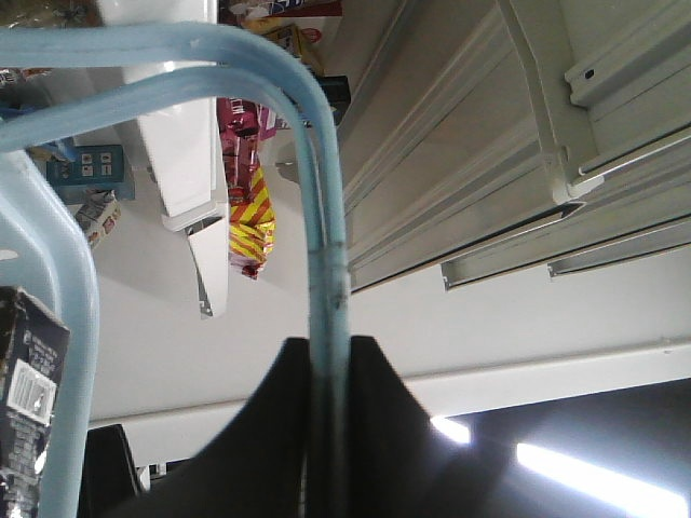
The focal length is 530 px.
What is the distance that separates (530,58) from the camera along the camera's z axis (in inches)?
16.86

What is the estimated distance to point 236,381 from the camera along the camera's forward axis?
1.315 m

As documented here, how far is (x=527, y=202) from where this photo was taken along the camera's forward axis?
494mm

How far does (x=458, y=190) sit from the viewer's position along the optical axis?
614mm

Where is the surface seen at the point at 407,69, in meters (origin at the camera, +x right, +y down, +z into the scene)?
(0.104, -0.242, 0.760)

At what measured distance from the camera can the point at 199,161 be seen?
0.280 m

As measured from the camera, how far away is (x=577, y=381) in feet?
5.052

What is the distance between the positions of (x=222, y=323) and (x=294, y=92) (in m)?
1.262

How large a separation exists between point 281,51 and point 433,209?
1.976 feet

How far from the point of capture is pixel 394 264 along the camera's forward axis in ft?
2.865

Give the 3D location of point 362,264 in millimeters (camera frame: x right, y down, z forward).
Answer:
(56, 53, 1067)

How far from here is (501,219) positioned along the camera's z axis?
54.0cm

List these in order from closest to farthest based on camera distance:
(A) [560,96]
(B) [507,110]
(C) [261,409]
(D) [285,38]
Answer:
(C) [261,409] → (A) [560,96] → (B) [507,110] → (D) [285,38]

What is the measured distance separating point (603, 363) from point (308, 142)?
5.513ft

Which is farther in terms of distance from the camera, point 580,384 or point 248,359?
point 580,384

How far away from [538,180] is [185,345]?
103.7cm

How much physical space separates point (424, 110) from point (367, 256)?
1.332 ft

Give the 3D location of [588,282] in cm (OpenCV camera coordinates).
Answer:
(71.7, 12.3, 151.1)

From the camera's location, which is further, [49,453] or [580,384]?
[580,384]

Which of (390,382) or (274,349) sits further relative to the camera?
(274,349)

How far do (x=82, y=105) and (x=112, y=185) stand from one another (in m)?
0.974

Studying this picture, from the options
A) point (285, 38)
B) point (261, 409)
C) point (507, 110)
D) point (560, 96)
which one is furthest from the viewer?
point (285, 38)

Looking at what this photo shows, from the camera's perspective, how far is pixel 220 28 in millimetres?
133
